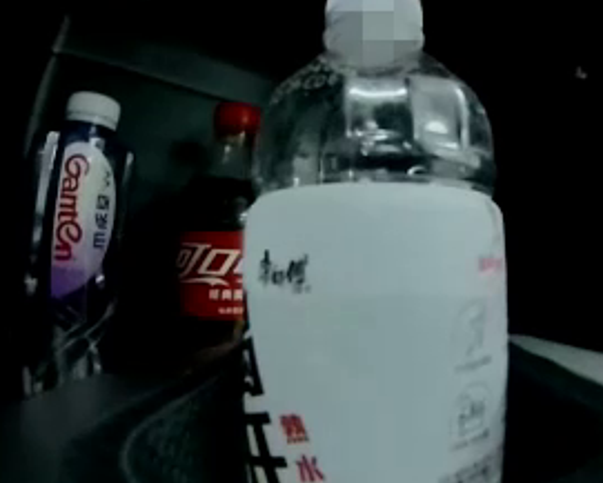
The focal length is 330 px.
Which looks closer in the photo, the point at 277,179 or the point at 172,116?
the point at 277,179

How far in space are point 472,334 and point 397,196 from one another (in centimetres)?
3.1

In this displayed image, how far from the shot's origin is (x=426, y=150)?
0.062m

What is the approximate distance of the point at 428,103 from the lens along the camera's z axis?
0.064 meters

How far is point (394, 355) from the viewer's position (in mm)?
58

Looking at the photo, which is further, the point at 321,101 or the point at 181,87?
the point at 181,87

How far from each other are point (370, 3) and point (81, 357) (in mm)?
212

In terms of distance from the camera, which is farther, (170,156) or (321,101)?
(170,156)

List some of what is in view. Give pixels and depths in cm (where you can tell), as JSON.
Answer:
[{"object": "cola bottle", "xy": [212, 252], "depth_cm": 18.7}, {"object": "water bottle", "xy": [377, 439]}, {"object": "purple-labelled bottle", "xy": [72, 219], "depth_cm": 16.8}]

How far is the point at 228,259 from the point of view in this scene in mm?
189

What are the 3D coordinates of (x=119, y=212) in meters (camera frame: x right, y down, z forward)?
(-0.105, -0.014, 0.189)

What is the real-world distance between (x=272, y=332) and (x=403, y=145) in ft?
0.150

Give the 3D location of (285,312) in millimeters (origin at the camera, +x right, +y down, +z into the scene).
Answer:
(-3, 14, 66)

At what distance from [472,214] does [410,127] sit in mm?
22

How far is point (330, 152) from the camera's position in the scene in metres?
0.066

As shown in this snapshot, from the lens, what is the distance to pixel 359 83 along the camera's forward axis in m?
0.068

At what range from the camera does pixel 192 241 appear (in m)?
0.188

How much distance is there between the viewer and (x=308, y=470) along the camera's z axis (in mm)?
67
